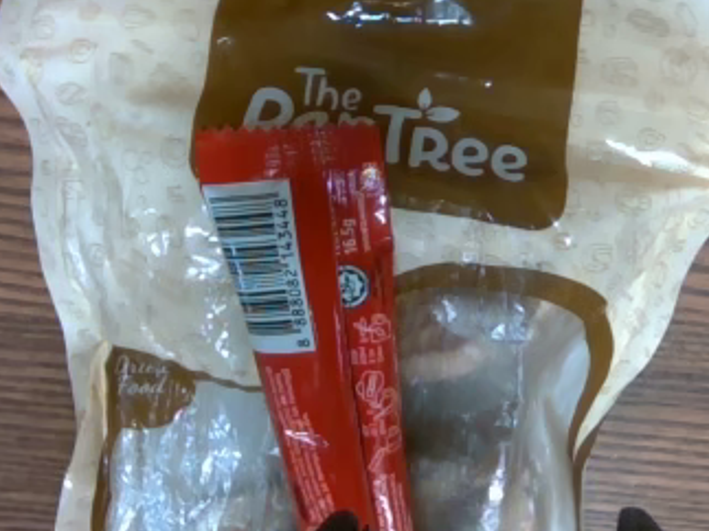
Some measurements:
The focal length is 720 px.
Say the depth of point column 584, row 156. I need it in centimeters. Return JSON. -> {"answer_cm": 13.4}
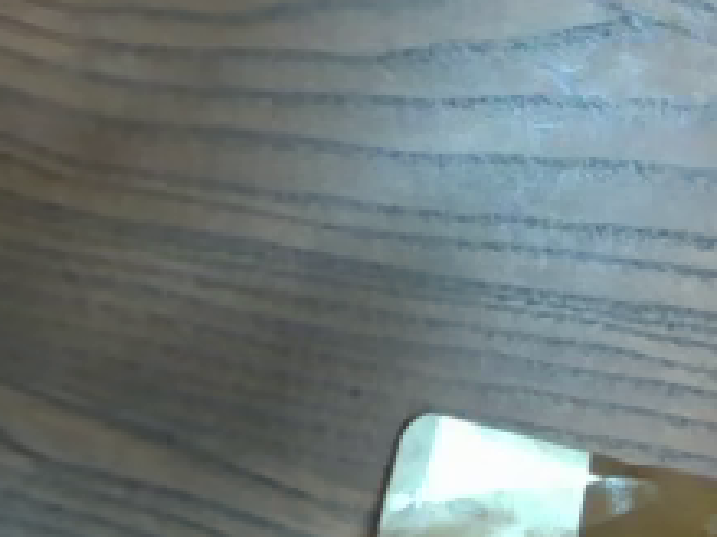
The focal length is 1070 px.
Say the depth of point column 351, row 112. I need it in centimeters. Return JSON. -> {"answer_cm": 23.7}
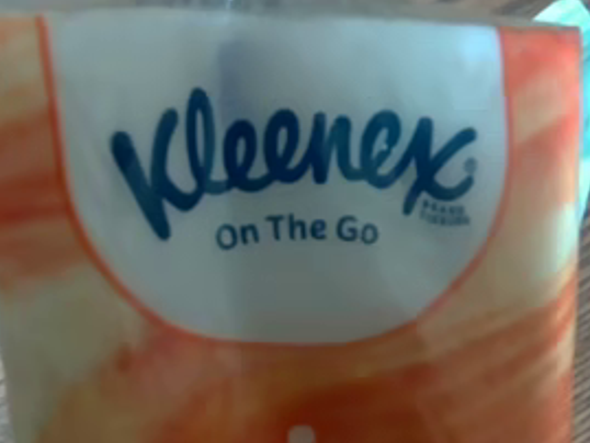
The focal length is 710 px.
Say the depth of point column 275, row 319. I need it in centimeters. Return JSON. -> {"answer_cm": 6.0}
